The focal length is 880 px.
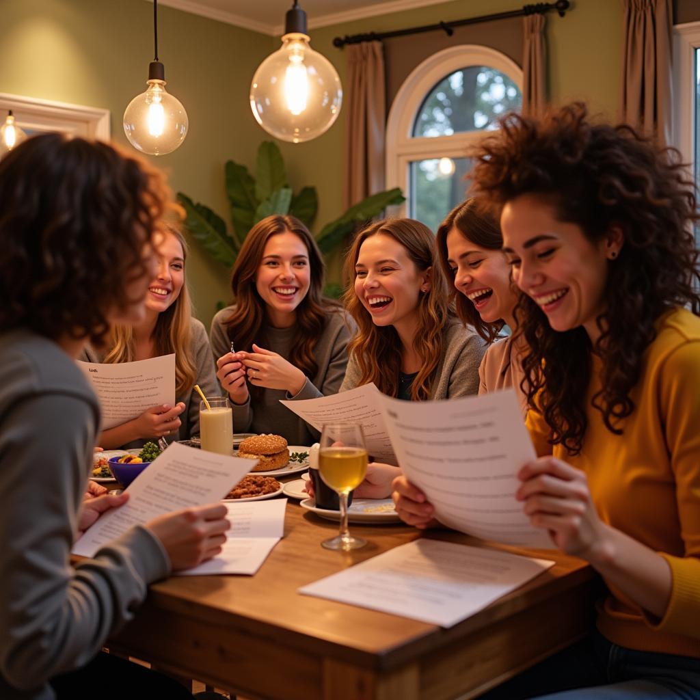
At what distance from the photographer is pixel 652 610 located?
136 centimetres

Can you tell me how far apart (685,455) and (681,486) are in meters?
0.05

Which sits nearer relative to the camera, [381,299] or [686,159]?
[381,299]

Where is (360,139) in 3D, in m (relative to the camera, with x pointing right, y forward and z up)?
(0.07, 6.12, 1.47)

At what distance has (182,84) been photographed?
5.97 meters

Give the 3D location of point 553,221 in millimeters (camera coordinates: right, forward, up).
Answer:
(344, 1483, 217)

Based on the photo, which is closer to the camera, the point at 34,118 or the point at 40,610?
the point at 40,610

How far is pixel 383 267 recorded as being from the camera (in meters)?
2.66

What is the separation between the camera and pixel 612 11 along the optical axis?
16.6ft

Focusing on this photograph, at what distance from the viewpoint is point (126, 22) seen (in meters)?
5.56

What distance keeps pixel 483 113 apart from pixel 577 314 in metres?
4.52

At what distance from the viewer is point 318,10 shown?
240 inches

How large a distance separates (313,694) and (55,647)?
1.11 ft

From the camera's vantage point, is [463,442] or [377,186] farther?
[377,186]

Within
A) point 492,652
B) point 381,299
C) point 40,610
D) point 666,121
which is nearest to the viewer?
point 40,610

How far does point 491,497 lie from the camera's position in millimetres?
1345

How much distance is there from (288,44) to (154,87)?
29.7 inches

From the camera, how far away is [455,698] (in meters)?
1.23

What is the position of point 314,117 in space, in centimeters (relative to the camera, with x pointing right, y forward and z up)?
(-9, 231, 61)

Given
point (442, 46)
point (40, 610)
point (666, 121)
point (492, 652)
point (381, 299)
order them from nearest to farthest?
point (40, 610) → point (492, 652) → point (381, 299) → point (666, 121) → point (442, 46)

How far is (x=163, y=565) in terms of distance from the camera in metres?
1.34

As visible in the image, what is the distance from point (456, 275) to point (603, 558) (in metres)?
1.17

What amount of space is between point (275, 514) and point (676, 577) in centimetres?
74
